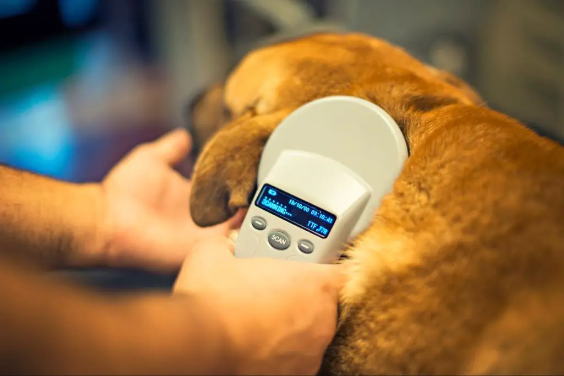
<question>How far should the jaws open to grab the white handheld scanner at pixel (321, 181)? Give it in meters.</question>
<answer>0.108 meters</answer>
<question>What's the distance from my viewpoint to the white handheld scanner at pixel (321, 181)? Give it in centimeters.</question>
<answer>67.5 centimeters</answer>
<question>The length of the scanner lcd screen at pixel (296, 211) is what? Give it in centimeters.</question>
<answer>6.7 centimeters</answer>
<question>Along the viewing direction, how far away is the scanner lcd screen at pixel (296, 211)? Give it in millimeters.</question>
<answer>678 millimeters</answer>
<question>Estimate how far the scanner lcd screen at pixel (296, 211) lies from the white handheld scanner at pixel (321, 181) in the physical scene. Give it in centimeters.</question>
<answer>3.3 centimeters</answer>
